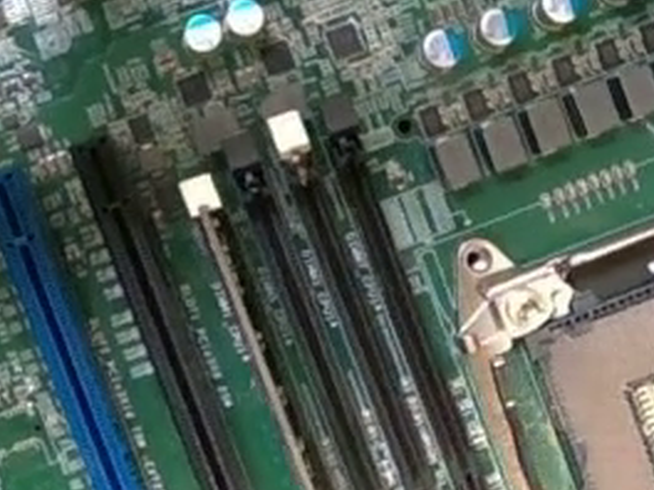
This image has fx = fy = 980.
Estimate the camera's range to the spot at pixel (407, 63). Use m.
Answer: 0.210 m
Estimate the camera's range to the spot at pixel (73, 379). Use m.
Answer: 0.199 m
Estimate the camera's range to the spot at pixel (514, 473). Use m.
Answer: 0.214 m
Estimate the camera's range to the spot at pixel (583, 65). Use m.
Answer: 0.212 m
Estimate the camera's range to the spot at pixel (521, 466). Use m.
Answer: 0.214 m
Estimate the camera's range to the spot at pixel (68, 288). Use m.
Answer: 0.203 m
